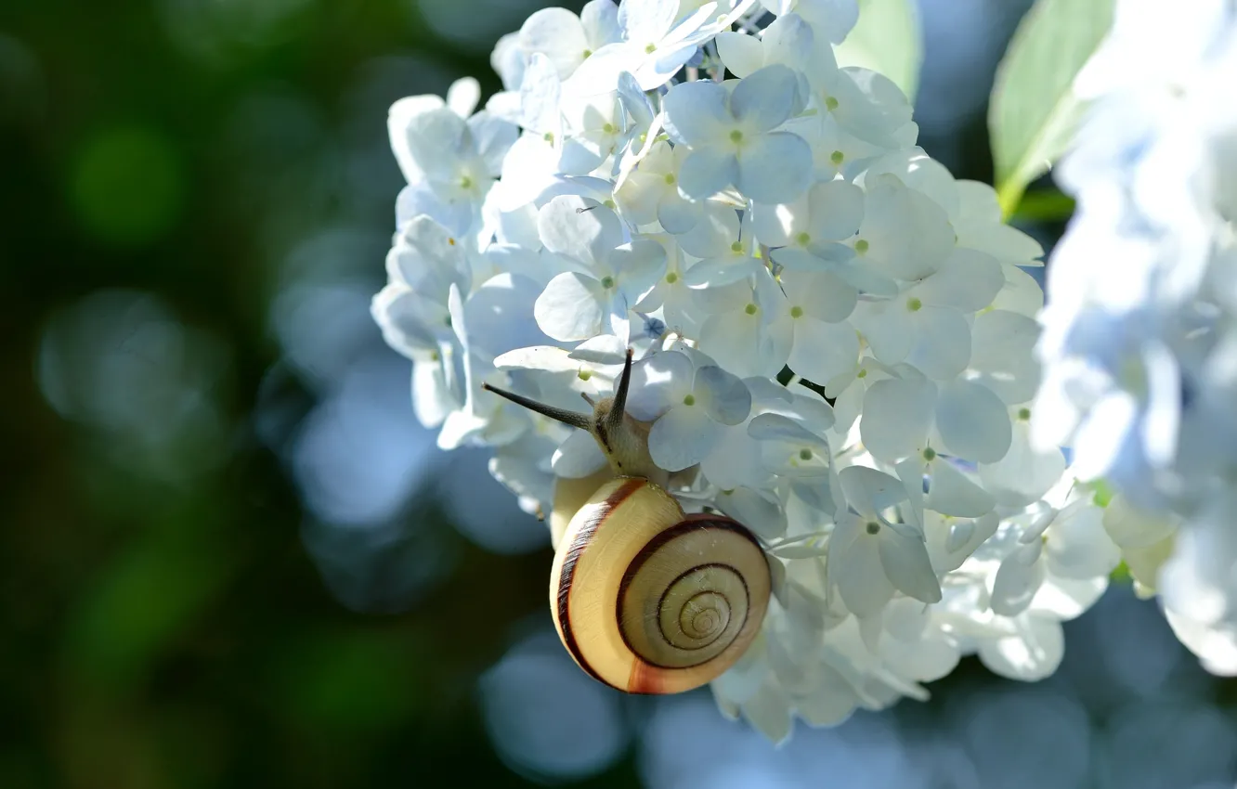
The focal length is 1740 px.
What's the camera depth reading for the white flower petal at pixel (1025, 651)? (in inches) 12.2 in
dist the white flower at pixel (740, 136) to the white flower petal at pixel (1025, 651)? (in inches) 4.5 in
between the white flower at pixel (740, 136) and the surface at (1155, 256) which is further from camera The white flower at pixel (740, 136)
